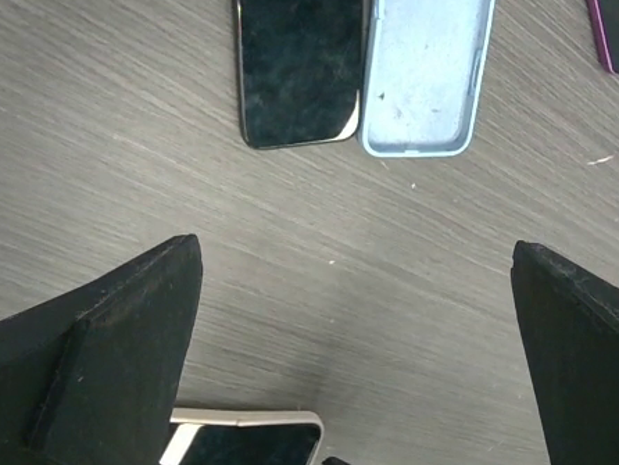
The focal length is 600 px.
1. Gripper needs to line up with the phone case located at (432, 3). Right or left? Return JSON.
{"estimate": "right"}
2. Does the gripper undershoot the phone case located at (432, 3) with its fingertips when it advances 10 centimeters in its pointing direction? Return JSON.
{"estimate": true}
